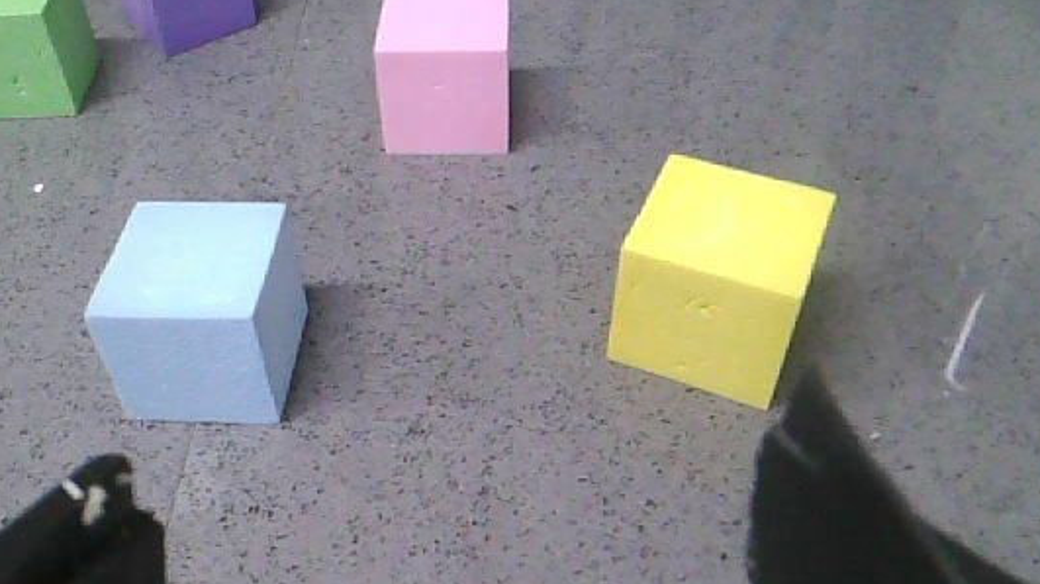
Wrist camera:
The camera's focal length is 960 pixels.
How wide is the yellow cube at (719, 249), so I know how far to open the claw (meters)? About 0.060 m.
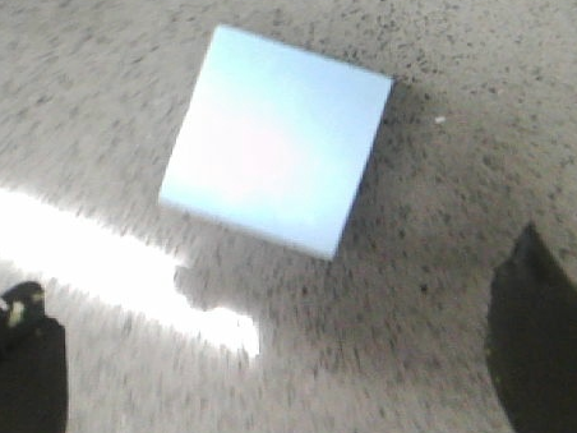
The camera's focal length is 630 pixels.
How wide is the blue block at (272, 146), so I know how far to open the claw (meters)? About 0.057 m.
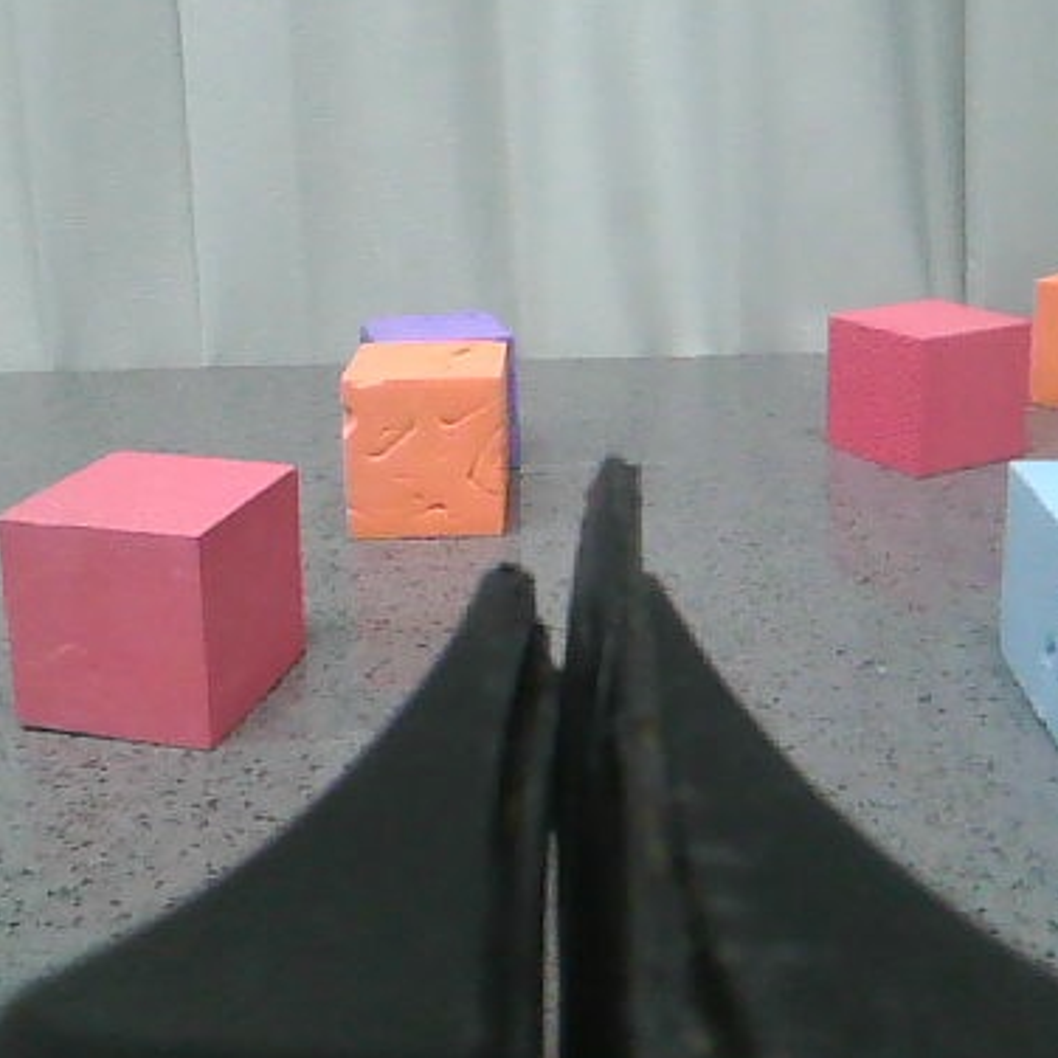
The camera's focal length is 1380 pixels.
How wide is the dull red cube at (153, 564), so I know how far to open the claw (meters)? About 0.082 m.
